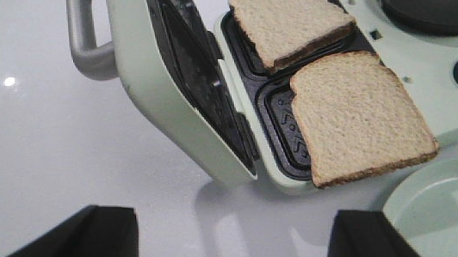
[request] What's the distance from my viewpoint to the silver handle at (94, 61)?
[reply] Estimated at 28.4 centimetres.
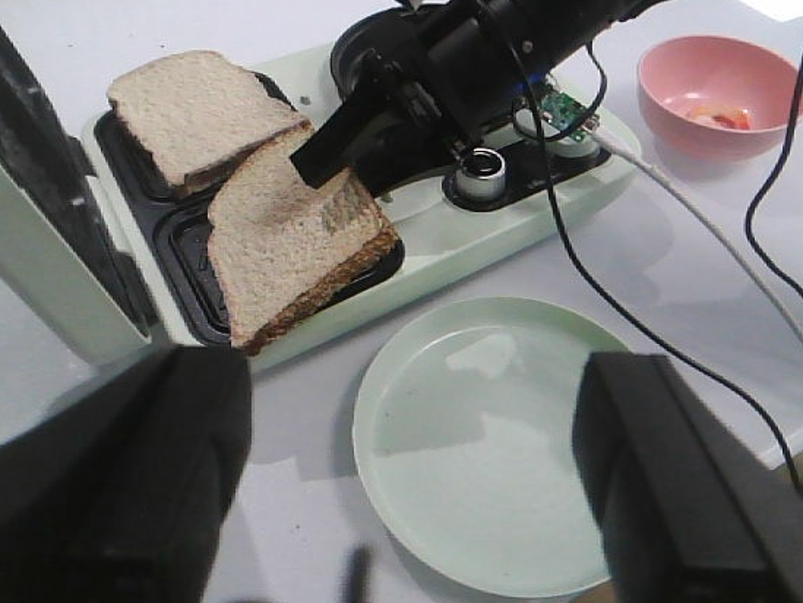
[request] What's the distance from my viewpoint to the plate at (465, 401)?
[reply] Estimated at 43.8 centimetres.
